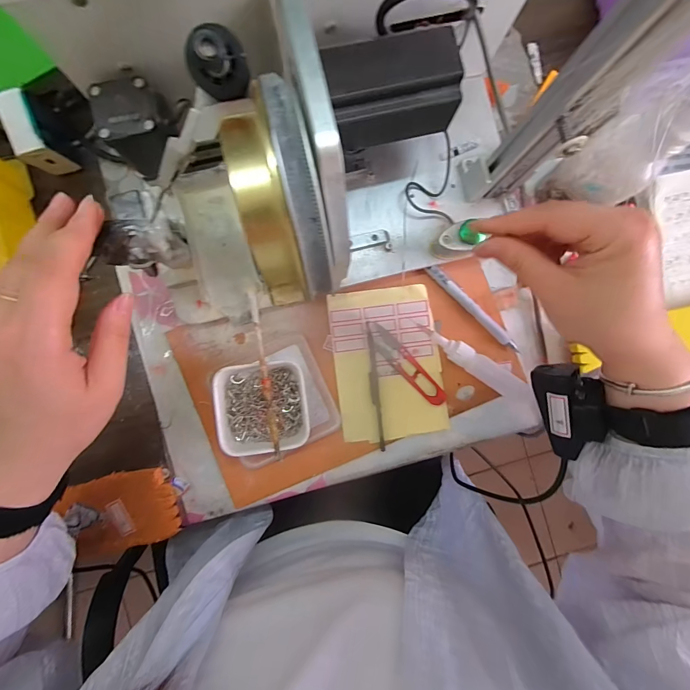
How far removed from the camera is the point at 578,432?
26.8cm

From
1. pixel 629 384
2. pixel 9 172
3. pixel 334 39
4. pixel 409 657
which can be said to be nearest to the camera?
pixel 409 657

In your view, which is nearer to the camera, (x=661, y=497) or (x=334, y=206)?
(x=334, y=206)

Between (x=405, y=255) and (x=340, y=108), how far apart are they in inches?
5.67

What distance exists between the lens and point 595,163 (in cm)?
30.9

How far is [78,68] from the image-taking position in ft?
0.810

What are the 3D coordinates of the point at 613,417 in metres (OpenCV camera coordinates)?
(0.186, 0.050, 0.249)

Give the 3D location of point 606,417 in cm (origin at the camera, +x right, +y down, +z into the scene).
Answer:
(18.4, 5.1, 25.3)

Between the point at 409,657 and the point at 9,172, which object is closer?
the point at 409,657

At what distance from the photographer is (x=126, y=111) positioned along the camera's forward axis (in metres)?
0.259

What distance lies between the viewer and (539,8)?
0.367 m

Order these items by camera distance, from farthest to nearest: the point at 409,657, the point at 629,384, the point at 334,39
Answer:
the point at 334,39
the point at 629,384
the point at 409,657

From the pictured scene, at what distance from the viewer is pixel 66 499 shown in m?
0.340

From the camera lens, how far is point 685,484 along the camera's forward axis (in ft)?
0.737

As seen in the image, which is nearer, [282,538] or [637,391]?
[637,391]

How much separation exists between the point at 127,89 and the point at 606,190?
39.4 cm

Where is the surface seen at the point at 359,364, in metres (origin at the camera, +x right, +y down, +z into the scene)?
(0.014, 0.020, 0.365)

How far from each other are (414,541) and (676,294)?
38.3 cm

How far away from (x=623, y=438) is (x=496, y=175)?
0.230 metres

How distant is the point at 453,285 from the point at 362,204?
0.121 meters

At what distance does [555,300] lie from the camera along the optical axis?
230 mm

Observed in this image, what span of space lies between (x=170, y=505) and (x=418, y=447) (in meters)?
0.251

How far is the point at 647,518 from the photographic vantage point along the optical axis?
9.43 inches
